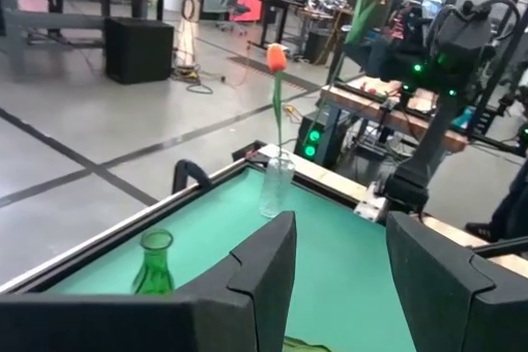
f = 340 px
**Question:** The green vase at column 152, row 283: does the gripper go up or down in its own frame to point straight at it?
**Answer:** Down.

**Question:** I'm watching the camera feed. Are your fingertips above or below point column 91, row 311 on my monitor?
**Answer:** Above.

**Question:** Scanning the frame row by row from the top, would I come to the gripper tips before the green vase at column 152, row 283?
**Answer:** Yes.

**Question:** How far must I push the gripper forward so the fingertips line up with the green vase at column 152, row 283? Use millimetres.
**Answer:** 241 mm.

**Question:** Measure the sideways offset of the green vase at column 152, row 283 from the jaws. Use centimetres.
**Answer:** 21.0 cm to the left.

